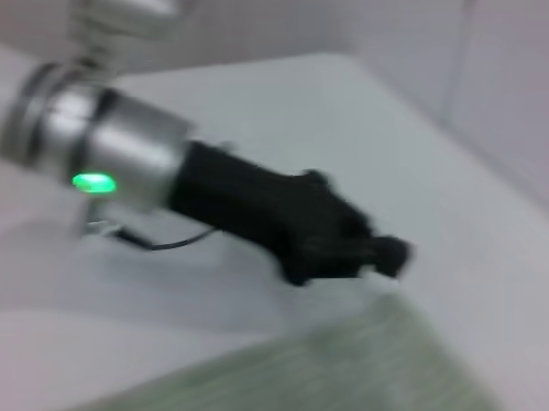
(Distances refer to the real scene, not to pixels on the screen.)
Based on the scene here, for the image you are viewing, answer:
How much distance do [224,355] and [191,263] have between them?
100mm

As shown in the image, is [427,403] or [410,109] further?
[410,109]

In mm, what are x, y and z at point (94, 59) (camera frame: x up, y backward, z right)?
(79, -364, -97)

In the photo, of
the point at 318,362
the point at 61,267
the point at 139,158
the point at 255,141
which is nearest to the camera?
the point at 139,158

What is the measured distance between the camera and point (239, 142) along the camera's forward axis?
627 mm

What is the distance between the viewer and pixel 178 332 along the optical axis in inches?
16.44

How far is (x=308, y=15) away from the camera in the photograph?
944mm

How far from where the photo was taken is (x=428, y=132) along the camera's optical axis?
2.185 ft

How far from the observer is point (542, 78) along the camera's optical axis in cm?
56.2

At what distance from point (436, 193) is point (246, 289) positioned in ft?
0.699

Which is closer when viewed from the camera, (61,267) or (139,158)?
(139,158)

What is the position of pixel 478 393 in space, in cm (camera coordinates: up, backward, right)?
(-10.8, -38.4, 11.7)

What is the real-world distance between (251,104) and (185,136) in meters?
0.341

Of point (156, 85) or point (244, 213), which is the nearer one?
point (244, 213)

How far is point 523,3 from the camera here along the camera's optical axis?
0.567 m

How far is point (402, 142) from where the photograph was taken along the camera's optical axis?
0.648 meters

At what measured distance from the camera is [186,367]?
0.382m

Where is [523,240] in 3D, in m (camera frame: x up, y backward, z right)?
(-0.028, -0.528, 0.198)

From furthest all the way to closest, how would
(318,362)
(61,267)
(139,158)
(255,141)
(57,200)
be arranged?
(255,141) > (57,200) > (61,267) > (318,362) > (139,158)

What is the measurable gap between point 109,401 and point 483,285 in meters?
0.269

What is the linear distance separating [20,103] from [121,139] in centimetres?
5.0

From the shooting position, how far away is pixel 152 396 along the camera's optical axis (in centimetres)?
36.6

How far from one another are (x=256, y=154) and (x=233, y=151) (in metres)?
0.021
